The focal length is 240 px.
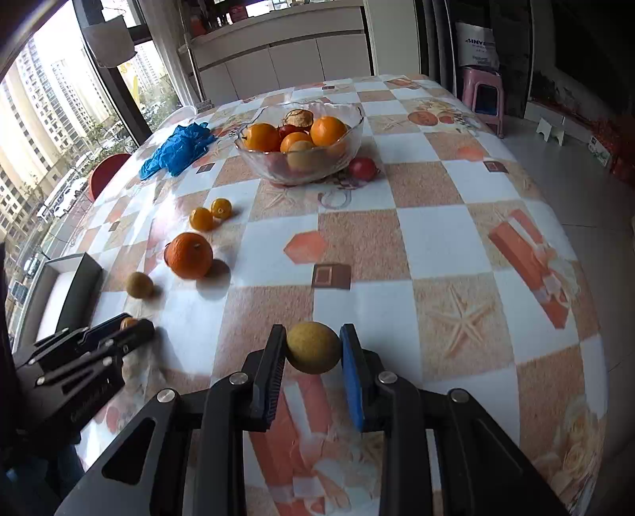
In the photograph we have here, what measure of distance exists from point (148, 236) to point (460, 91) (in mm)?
1663

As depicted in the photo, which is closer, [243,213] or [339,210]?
[339,210]

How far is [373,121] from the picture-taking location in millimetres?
272

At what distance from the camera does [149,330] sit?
0.514 ft

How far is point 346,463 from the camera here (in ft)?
0.320

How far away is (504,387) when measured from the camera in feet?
0.310

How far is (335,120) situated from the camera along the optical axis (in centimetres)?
17.7

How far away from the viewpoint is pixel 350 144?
0.186m

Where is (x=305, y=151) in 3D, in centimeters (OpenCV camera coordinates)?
(-0.5, -9.1, 17.1)

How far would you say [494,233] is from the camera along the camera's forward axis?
5.73 inches

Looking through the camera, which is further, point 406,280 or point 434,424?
point 406,280

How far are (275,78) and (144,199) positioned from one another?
136.4cm

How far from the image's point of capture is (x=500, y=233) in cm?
14.4

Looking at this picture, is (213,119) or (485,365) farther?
(213,119)

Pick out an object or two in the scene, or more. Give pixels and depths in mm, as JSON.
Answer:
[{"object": "tan fruit", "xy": [313, 347], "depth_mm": 102}]

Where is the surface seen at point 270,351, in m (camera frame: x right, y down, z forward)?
(-0.016, 0.032, 0.091)

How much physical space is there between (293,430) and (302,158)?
0.187 meters

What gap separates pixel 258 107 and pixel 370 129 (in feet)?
0.856
